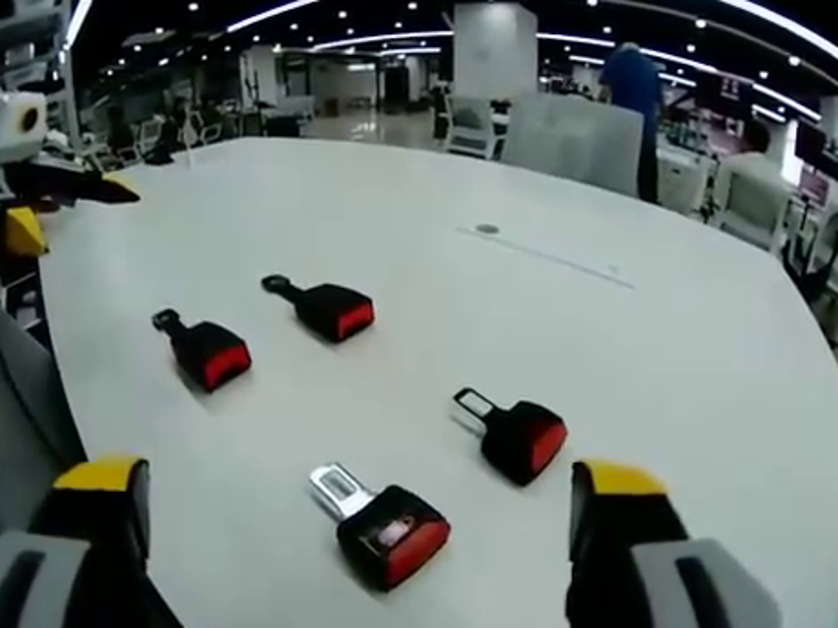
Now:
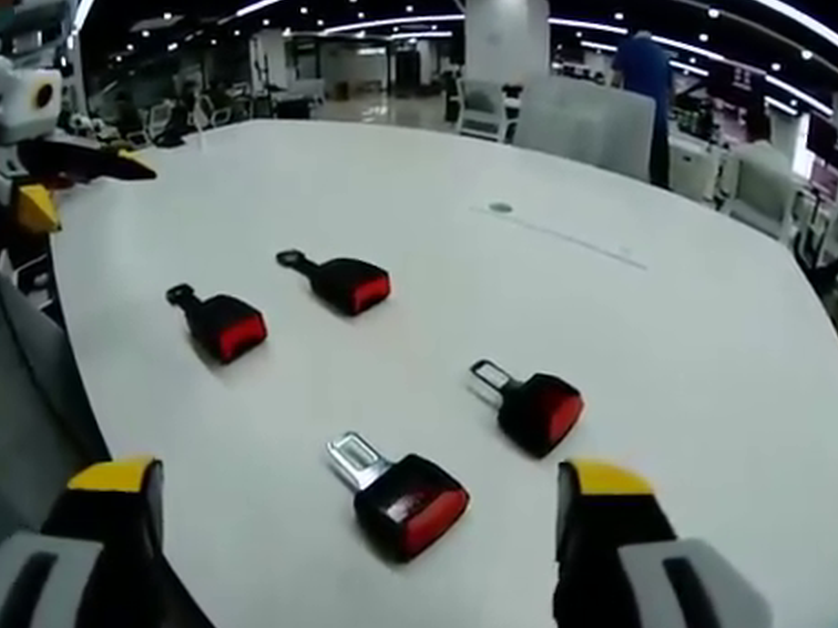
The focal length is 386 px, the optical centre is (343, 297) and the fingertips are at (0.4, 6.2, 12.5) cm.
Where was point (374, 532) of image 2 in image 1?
[357, 561]
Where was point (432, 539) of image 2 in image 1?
[414, 569]
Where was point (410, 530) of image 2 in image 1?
[393, 560]
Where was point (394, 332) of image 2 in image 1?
[378, 359]
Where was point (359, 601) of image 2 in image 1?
[342, 626]
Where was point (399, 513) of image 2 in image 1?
[382, 543]
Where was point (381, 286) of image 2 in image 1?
[365, 313]
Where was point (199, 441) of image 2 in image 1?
[185, 468]
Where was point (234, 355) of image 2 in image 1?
[218, 384]
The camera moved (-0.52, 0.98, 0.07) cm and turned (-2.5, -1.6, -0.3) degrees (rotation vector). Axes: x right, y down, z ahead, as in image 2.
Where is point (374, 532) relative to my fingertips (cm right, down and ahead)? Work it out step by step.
In image 1: (357, 561)
Lens distortion: too large to triangulate
Depth ~ 17.6 cm
Right of the camera ~ 1.6 cm
Down from the camera ~ 12.4 cm
From the fingertips = (right, down, depth) - fingertips = (1.6, 12.4, 17.6) - (0.4, 6.2, 12.5) = (1.2, 6.2, 5.1) cm
Would the fingertips close on that exact spot? no
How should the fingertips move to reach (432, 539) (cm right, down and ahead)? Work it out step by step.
In image 1: (414, 569)
Lens distortion: too large to triangulate
Depth ~ 16.6 cm
Right of the camera ~ 4.6 cm
Down from the camera ~ 12.5 cm
From the fingertips = (right, down, depth) - fingertips = (4.6, 12.5, 16.6) - (0.4, 6.2, 12.5) = (4.2, 6.3, 4.1) cm
Would the fingertips close on that exact spot? no
